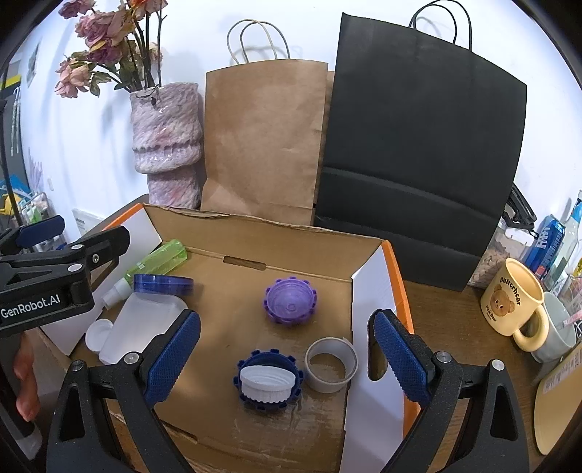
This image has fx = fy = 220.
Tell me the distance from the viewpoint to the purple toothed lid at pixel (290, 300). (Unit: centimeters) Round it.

Roughly 21 centimeters.

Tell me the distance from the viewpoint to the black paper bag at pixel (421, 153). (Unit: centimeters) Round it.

Roughly 20 centimeters.

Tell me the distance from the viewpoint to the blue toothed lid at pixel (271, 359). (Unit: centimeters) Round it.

Roughly 16 centimeters.

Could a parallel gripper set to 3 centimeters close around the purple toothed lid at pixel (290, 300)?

No.

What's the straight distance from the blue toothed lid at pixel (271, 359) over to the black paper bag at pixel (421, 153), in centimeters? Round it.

Roughly 25 centimeters.

